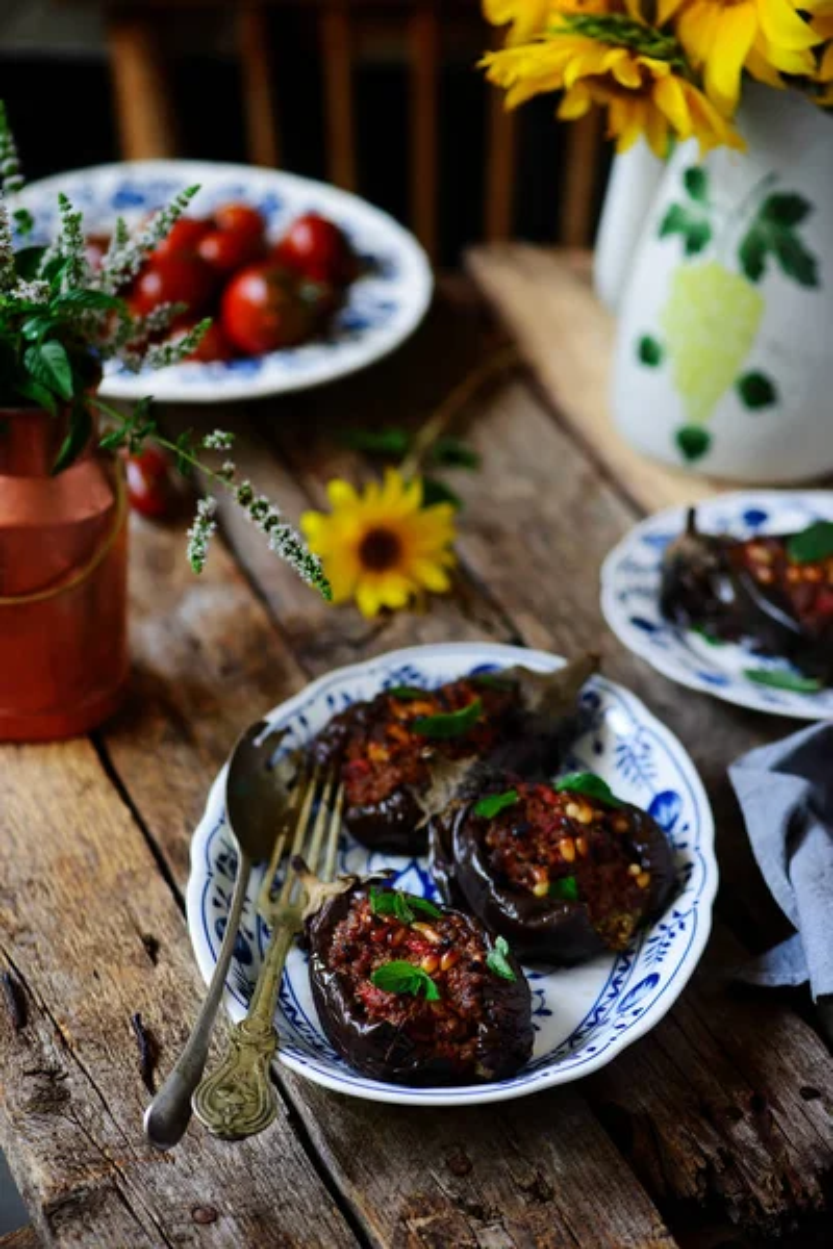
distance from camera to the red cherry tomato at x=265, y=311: 54.0 inches
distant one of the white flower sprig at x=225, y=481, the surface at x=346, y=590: the surface at x=346, y=590
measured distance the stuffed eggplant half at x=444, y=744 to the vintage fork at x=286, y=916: 4.7 inches
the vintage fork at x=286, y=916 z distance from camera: 40.0 inches
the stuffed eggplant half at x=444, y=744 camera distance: 42.2 inches
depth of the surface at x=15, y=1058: 38.4 inches
